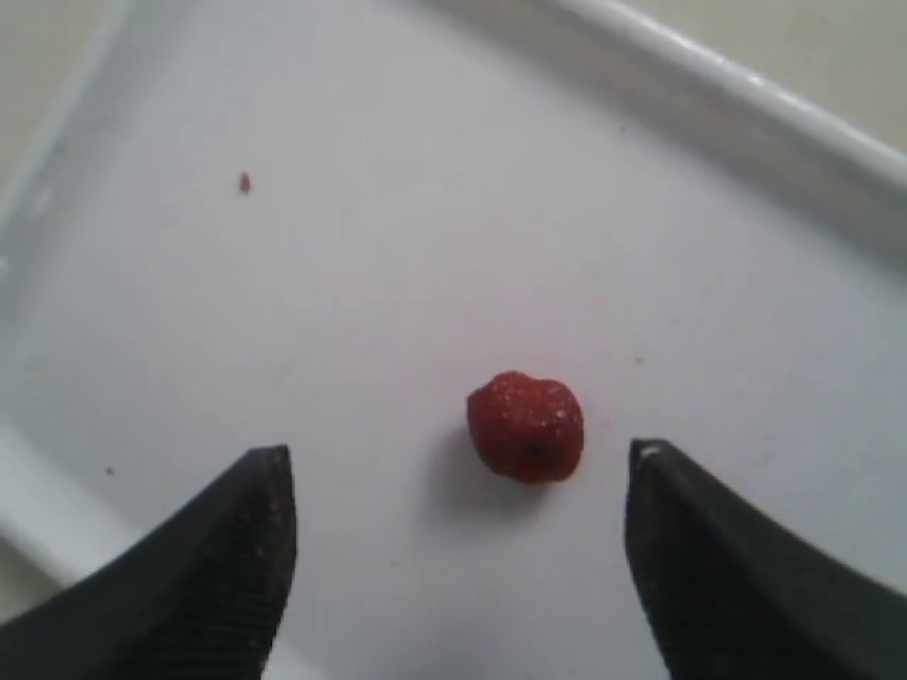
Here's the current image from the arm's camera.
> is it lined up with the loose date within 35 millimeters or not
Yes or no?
yes
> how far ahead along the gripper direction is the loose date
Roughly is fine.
roughly 26 millimeters
